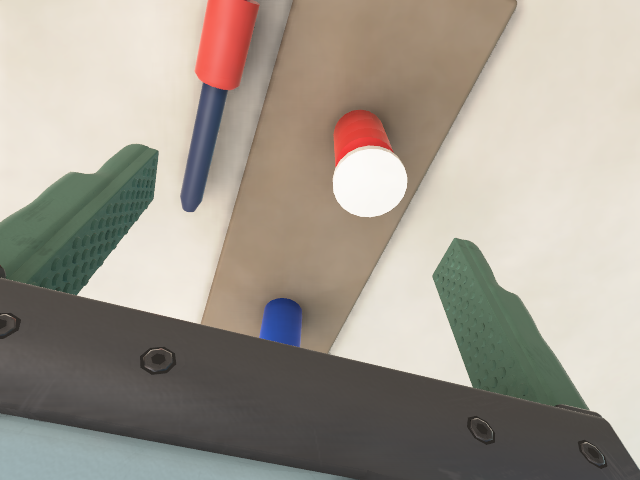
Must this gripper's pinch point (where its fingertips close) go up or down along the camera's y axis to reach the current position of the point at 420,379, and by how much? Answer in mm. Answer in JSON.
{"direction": "down", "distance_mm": 32}

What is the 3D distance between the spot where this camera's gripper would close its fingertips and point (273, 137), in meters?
0.156

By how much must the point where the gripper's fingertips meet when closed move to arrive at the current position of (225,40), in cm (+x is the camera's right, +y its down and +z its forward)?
(-4.9, -10.4, 7.7)

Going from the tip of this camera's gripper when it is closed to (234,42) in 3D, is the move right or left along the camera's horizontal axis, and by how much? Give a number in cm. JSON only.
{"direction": "left", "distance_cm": 4.4}

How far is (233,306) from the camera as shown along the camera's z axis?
14.85 inches

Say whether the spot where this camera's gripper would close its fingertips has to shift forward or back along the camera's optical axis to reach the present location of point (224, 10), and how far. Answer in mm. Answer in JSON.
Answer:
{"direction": "forward", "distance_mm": 69}

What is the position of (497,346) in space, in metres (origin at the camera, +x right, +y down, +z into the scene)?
(0.050, 0.030, 0.114)

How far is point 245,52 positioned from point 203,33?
0.082 feet

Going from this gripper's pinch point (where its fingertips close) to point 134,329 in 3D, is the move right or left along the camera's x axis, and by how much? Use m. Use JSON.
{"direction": "left", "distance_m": 0.023}

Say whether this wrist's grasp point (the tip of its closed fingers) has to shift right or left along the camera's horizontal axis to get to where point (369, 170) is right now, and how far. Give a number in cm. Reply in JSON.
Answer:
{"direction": "right", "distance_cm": 3.1}

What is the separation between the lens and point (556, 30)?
26.1 cm

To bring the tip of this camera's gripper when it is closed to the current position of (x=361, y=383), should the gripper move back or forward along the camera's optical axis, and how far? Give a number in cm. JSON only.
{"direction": "back", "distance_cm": 8.8}

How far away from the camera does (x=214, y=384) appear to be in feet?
0.185

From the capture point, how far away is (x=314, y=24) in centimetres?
25.3

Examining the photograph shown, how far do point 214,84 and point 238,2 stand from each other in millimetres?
46

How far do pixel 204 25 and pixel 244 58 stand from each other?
2.7 centimetres

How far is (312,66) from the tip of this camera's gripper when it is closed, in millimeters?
155

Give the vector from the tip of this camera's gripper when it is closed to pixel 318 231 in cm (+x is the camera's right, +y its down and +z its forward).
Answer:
(0.3, 0.1, 18.1)

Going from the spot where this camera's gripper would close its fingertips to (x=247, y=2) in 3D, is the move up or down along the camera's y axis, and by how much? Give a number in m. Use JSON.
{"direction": "up", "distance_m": 0.121}

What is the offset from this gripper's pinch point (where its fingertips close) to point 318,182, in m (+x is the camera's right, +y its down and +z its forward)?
(0.003, -0.036, 0.158)
